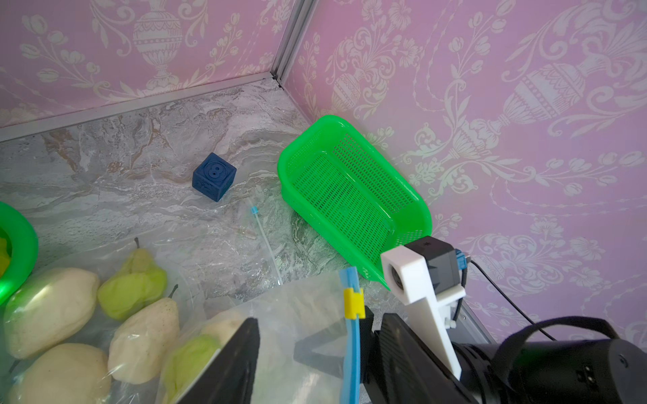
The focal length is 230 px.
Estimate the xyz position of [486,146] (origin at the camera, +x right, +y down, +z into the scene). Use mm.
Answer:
(337, -99, 462)

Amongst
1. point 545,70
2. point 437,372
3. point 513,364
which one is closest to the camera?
point 437,372

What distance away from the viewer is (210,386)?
0.061 m

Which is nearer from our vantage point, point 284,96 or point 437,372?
point 437,372

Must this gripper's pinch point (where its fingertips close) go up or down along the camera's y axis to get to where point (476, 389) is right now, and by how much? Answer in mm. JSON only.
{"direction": "down", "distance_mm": 85}

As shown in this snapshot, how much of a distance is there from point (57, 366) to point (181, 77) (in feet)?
1.597

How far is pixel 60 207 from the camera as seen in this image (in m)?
0.333

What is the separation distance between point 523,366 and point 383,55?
53.6 cm

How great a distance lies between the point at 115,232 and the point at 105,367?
17.4 centimetres

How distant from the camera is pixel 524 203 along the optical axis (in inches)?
18.33

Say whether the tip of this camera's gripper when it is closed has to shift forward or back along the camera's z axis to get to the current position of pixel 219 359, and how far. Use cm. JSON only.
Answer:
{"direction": "back", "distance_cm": 2.4}

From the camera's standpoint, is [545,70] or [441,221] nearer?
[545,70]

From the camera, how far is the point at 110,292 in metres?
0.280

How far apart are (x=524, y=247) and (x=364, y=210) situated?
1.178 feet

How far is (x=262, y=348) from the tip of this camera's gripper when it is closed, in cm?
23.9

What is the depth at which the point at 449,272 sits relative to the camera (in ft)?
0.526

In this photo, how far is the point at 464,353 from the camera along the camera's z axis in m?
0.192

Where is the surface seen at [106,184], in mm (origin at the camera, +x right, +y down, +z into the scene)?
(-351, -20, 370)

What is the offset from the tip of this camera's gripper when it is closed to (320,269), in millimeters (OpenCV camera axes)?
(-1, 93, 396)

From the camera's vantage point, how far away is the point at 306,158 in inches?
22.35

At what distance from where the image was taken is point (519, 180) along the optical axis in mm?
452

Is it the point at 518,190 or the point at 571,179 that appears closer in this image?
the point at 571,179

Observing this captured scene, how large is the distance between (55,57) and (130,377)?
423 mm

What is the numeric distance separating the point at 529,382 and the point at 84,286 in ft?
1.468

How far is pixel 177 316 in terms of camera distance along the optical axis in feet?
1.033

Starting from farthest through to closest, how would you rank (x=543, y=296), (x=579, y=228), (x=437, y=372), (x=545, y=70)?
(x=543, y=296) > (x=579, y=228) > (x=545, y=70) > (x=437, y=372)

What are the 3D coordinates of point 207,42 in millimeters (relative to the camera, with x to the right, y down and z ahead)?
(-237, -303, 472)
